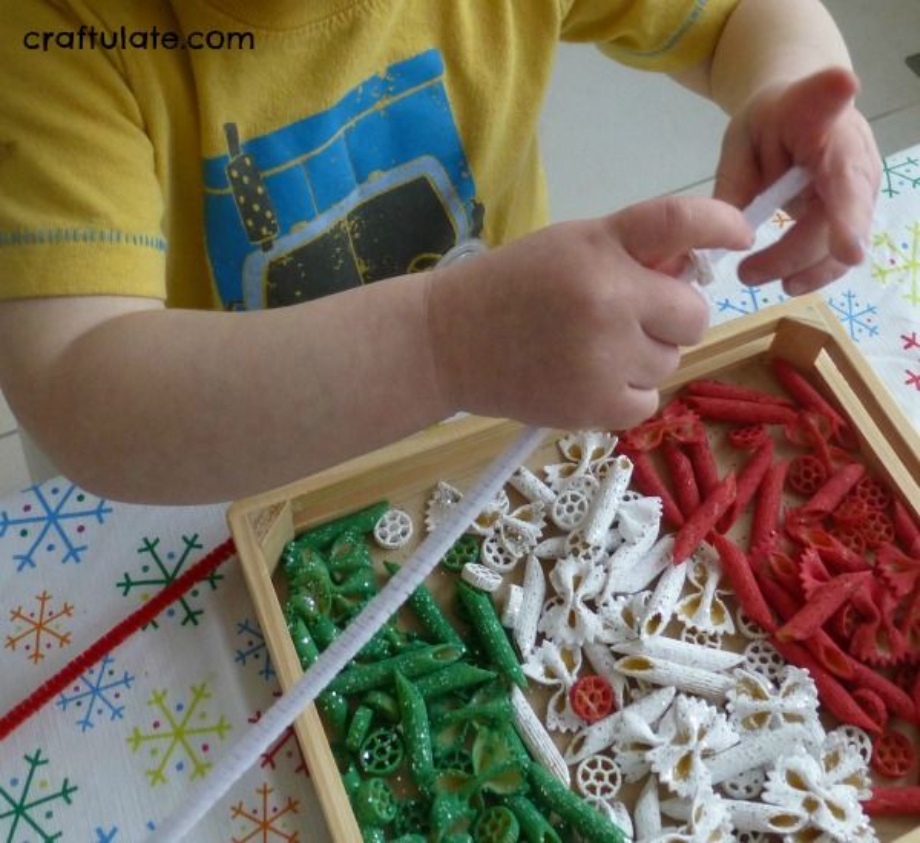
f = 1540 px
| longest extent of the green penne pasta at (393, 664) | 50 millimetres |
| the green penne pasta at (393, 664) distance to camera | 553 millimetres |
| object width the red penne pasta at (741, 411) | 9 millimetres |
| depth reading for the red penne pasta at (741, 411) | 616 millimetres |
